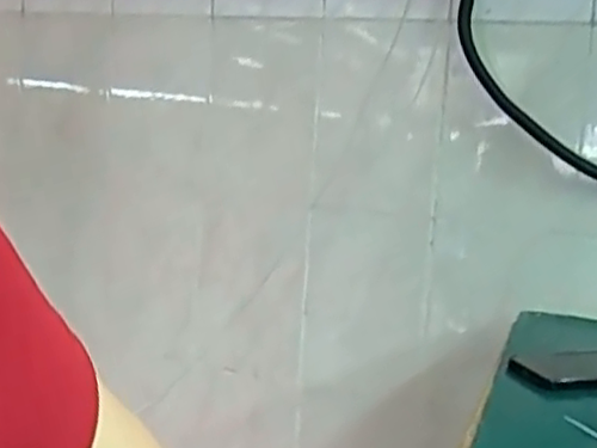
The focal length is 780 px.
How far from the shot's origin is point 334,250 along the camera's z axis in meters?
1.272

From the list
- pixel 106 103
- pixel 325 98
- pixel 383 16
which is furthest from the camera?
pixel 106 103

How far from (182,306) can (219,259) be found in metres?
0.106

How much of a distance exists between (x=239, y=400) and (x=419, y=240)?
406mm

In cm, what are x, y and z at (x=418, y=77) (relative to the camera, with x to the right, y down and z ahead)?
(18.8, -23.0, 120.7)

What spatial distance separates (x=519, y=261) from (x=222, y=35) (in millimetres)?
625

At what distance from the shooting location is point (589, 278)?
123.2 cm

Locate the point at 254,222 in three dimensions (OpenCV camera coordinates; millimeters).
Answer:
(-75, -2, 1331)

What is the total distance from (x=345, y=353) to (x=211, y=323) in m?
0.245

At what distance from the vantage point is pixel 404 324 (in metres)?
1.246

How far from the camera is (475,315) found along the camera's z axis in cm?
126.6

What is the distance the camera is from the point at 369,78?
1205mm

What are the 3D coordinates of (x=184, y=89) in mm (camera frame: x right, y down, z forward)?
(-200, -236, 1355)

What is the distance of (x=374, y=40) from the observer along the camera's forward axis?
1.160m

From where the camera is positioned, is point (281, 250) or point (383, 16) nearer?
point (383, 16)

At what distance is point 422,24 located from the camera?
1.167m

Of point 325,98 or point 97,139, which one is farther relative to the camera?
point 97,139

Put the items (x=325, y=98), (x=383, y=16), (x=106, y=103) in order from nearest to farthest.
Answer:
(x=383, y=16)
(x=325, y=98)
(x=106, y=103)

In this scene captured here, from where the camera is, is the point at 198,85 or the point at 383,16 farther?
the point at 198,85

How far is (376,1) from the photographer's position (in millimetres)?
1154

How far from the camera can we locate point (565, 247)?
1.239m

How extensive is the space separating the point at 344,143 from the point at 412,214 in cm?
15.8

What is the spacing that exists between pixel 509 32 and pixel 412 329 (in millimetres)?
522
